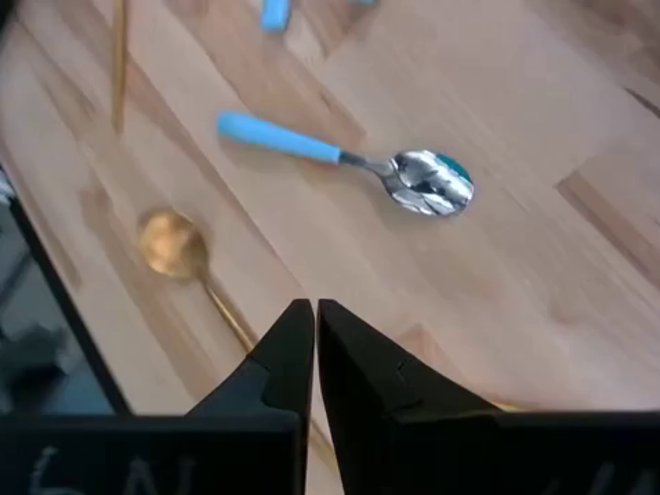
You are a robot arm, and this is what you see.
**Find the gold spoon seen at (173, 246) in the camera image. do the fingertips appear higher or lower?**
Lower

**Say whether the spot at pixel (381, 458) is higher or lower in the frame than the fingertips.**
Lower

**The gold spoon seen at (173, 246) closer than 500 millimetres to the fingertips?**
Yes

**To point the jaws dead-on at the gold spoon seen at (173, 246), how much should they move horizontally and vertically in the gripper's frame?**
78 millimetres to the left, 47 millimetres down

